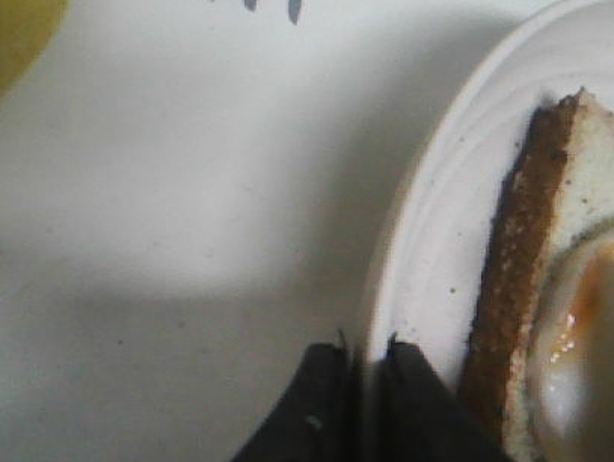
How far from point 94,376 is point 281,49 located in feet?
0.28

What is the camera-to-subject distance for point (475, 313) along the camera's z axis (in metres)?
0.17

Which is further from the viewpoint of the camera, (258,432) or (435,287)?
(435,287)

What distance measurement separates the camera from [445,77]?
20.5 centimetres

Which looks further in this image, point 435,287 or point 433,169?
point 435,287

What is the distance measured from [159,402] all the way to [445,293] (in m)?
0.06

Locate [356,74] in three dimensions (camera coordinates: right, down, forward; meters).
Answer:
(0.013, -0.040, 0.187)

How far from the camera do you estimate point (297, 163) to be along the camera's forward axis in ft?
0.56

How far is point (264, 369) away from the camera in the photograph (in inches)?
6.19

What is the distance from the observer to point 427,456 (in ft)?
0.28

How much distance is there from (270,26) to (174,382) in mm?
85

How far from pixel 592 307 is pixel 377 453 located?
0.220 feet

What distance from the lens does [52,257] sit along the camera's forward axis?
0.14 m

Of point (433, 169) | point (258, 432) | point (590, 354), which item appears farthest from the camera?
point (590, 354)

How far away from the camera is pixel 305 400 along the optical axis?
0.10m

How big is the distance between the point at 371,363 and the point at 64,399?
0.06 metres

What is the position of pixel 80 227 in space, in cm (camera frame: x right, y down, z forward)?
(-4.2, -0.1, 14.2)

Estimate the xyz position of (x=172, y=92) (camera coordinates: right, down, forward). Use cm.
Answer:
(-2.8, -2.9, 15.8)

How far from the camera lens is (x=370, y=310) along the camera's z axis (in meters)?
0.12

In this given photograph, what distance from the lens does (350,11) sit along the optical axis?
190mm

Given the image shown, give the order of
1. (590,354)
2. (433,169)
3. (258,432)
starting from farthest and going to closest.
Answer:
(590,354), (433,169), (258,432)

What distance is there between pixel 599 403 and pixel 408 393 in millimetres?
71
